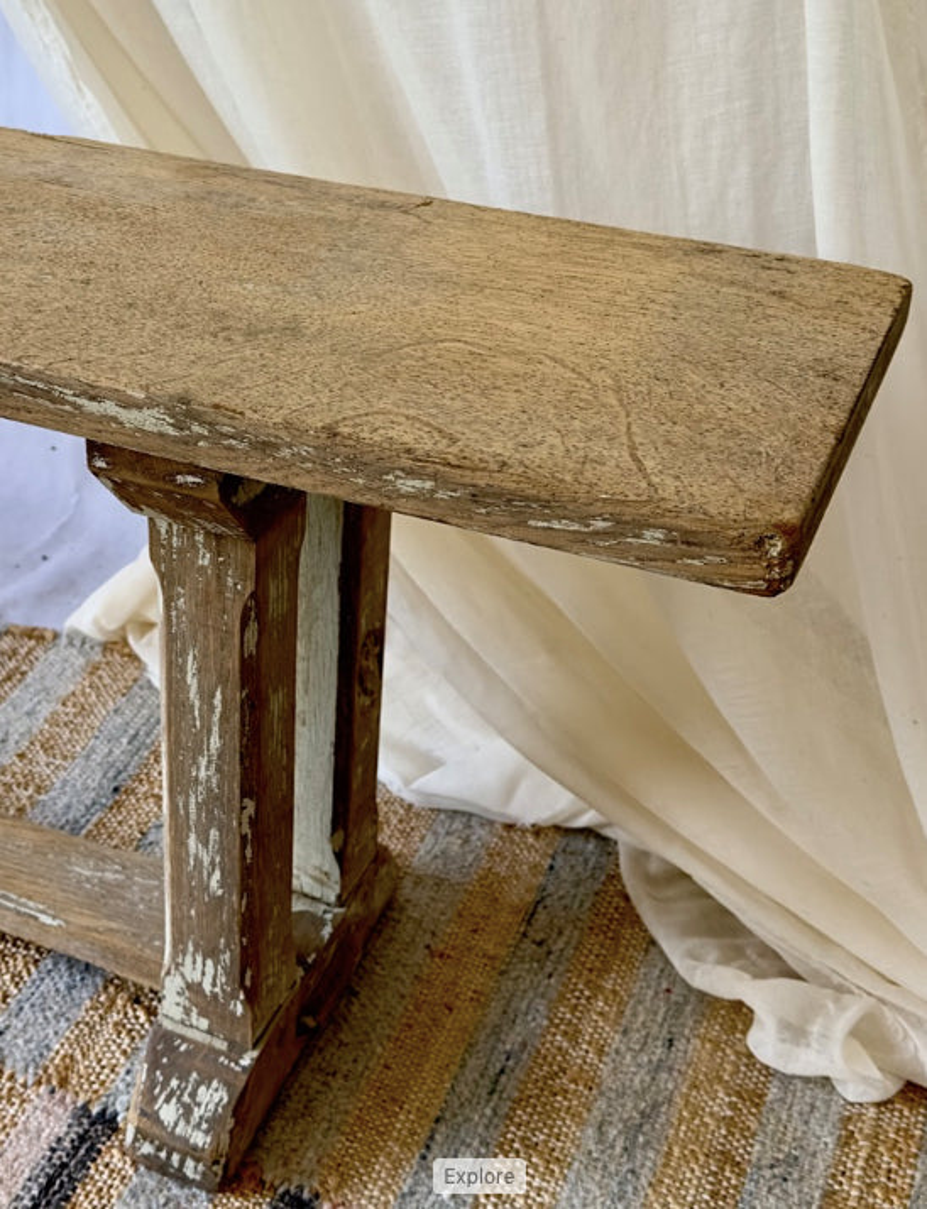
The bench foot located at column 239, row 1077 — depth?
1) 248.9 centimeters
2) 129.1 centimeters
2

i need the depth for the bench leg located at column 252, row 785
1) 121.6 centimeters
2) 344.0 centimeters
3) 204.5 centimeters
1

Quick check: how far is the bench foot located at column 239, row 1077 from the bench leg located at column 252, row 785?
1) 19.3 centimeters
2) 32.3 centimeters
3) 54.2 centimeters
1

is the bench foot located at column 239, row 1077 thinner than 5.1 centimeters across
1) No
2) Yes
1

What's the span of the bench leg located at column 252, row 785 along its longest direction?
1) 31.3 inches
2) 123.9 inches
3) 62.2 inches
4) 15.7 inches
4

